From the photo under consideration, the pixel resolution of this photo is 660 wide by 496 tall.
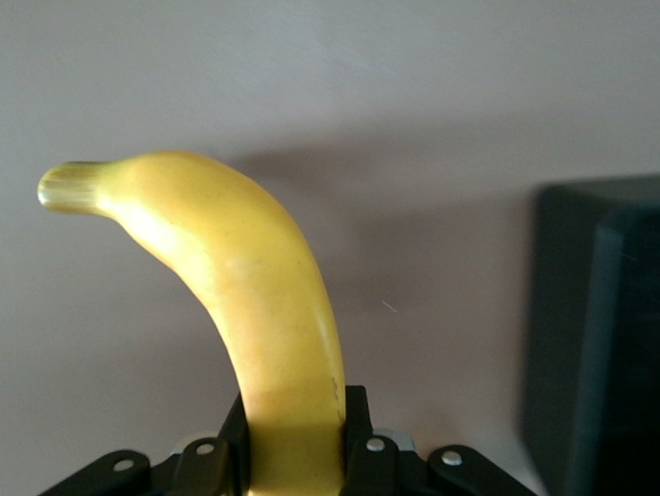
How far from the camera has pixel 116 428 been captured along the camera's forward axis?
14.38 inches

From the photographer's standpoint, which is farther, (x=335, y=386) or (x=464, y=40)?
(x=464, y=40)

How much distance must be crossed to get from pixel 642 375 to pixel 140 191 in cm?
40.5

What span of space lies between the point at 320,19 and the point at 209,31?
2.73 inches

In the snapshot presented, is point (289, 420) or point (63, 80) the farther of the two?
point (63, 80)

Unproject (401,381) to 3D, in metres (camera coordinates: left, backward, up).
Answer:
(-0.058, -0.356, -0.108)

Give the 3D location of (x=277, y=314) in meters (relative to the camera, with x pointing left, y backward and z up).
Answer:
(0.014, -0.119, -0.018)

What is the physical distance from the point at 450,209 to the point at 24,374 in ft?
1.159

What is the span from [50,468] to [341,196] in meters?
0.343

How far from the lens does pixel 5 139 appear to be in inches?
11.34

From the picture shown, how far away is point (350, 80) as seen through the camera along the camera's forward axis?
28.2 cm

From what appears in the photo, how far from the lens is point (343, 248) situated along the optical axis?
318mm

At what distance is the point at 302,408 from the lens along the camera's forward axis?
0.123m

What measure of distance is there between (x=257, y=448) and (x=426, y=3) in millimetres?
264

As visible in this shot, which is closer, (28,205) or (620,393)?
(28,205)

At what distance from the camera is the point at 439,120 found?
0.291m

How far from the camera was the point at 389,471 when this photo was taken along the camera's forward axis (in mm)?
104

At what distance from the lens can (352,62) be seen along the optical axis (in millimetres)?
278

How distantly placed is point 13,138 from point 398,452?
31.2 cm

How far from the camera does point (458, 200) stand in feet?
1.013

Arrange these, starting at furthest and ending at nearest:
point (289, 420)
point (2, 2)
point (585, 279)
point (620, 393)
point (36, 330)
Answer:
point (620, 393)
point (36, 330)
point (2, 2)
point (585, 279)
point (289, 420)

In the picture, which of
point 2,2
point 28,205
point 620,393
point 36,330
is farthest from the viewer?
point 620,393

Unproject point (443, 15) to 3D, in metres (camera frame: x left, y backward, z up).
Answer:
(-0.071, -0.270, 0.144)
